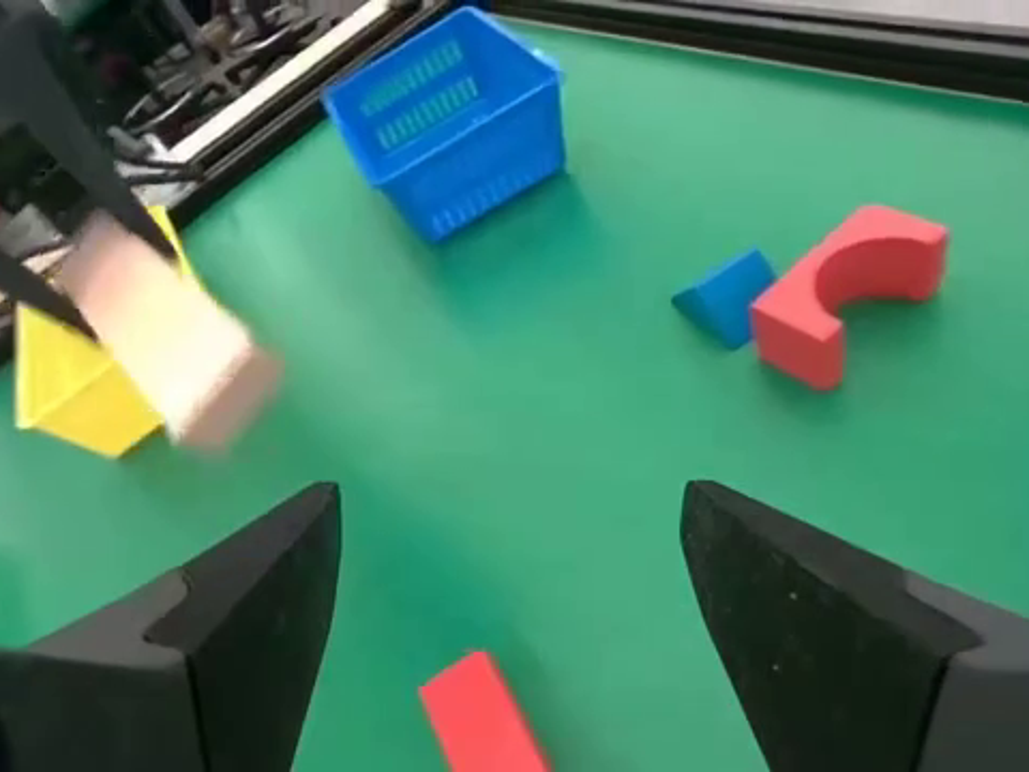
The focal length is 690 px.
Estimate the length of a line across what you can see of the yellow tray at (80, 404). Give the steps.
Real size ≈ 8.5 cm
Edge pixels: (17, 363), (147, 435)
Size in pixels = √((147 − 17)² + (435 − 363)²) = 149 px
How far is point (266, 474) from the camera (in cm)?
34.5
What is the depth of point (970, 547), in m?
0.198
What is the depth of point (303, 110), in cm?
56.6
